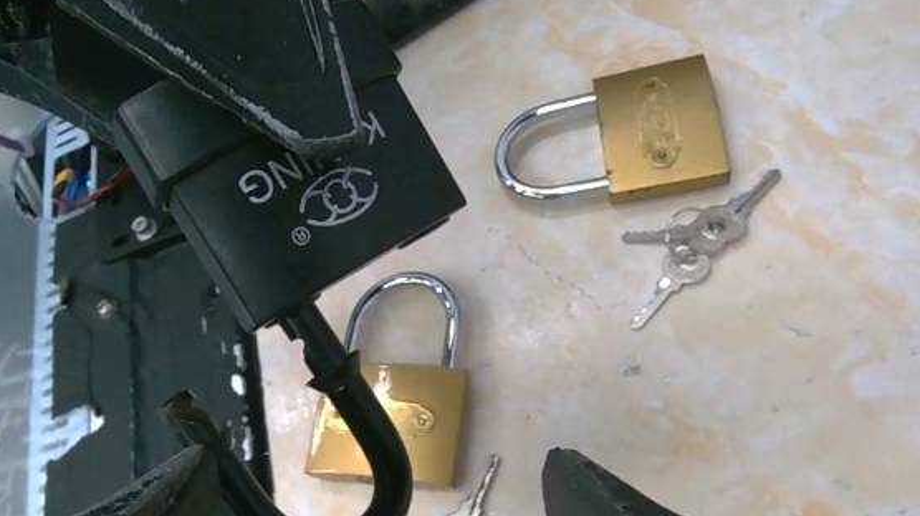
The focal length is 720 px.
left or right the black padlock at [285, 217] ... Left.
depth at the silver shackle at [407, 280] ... 340 millimeters.
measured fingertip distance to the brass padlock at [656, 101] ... 247 millimeters.
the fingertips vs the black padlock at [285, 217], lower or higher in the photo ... Lower.
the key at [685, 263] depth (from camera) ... 301 millimeters.
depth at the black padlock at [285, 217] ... 129 millimeters.
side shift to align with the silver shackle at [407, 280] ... Right: 5 millimeters.
